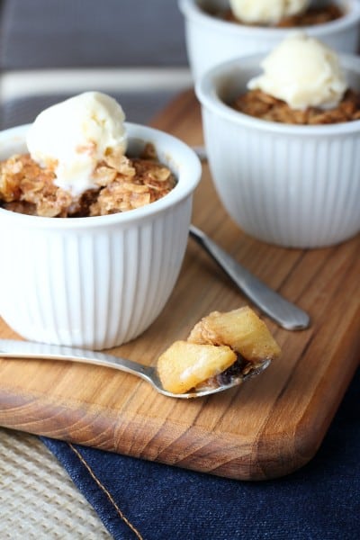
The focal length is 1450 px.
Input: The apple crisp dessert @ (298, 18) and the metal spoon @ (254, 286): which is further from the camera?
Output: The apple crisp dessert
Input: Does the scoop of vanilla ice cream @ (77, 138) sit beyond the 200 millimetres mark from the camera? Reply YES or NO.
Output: YES
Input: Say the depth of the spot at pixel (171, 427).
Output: Around 51.6 centimetres
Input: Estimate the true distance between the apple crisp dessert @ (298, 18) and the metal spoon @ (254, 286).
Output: Around 20.1 centimetres
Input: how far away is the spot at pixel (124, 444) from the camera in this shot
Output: Around 51.8 centimetres
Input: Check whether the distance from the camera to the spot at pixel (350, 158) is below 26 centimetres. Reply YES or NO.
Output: NO
